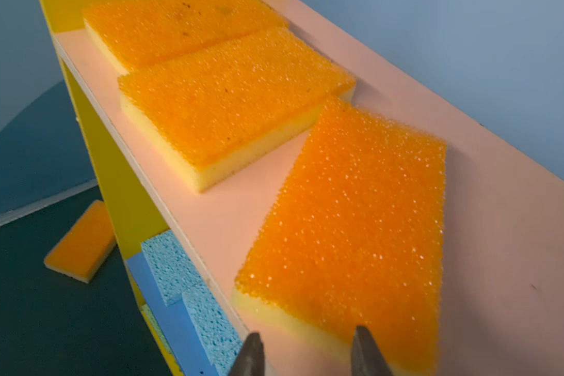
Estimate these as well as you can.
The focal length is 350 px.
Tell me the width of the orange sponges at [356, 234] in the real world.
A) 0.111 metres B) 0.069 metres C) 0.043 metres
B
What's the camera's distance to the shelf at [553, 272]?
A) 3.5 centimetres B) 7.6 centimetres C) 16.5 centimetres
C
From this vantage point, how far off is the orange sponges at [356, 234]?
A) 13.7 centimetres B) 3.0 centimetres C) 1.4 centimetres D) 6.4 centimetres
A
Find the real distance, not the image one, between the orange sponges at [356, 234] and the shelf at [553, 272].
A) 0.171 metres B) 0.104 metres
B
